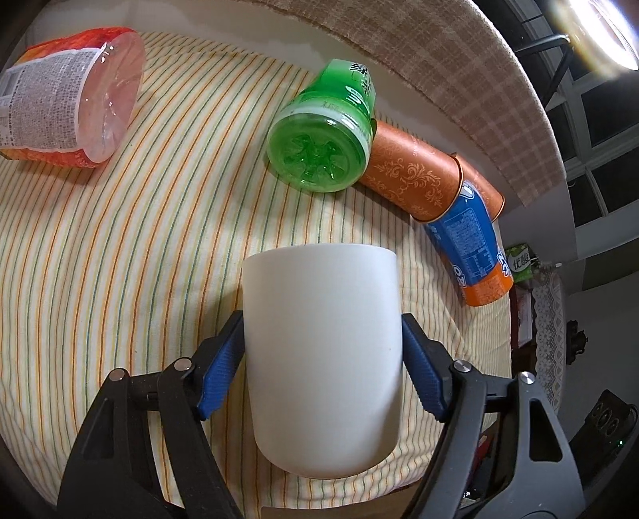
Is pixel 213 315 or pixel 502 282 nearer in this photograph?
pixel 213 315

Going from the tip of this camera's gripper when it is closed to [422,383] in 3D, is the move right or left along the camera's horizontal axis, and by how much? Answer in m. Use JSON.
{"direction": "right", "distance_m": 0.039}

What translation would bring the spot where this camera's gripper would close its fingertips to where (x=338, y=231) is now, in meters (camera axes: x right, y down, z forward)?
(0.014, -0.050, 0.049)

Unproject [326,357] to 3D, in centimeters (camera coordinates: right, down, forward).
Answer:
(0.2, 3.4, 7.5)

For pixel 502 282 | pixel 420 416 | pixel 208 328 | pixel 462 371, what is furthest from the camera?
pixel 502 282

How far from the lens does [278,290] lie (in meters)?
0.084

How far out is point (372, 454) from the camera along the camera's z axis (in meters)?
0.070

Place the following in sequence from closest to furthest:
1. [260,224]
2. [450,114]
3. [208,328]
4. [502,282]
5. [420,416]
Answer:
[208,328] < [260,224] < [420,416] < [502,282] < [450,114]

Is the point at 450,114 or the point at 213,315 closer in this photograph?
the point at 213,315

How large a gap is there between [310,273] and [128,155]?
0.141 metres

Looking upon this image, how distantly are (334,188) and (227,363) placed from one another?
0.125 m

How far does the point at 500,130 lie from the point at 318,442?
1.276 ft

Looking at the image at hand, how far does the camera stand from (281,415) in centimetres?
7.5

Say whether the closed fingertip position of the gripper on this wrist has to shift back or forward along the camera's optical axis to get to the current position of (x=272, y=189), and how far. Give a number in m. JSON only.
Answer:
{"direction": "forward", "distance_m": 0.030}

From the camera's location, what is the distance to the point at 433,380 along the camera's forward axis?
0.069 metres

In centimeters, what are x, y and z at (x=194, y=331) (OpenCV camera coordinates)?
(-6.6, 4.1, 11.2)

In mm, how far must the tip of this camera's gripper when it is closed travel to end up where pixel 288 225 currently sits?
63

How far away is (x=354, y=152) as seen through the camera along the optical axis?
0.131 meters

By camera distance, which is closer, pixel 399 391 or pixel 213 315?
pixel 399 391

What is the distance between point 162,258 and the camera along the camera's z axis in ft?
0.372

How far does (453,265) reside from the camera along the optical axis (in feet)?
0.764

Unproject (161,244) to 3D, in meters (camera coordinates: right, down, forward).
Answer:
(-0.087, -0.004, 0.115)

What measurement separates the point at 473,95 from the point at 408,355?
0.297 meters

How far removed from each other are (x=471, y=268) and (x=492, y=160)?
22.8cm

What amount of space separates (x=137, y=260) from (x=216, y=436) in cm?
10.5

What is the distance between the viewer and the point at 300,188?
0.172 metres

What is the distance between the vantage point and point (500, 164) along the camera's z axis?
304 millimetres
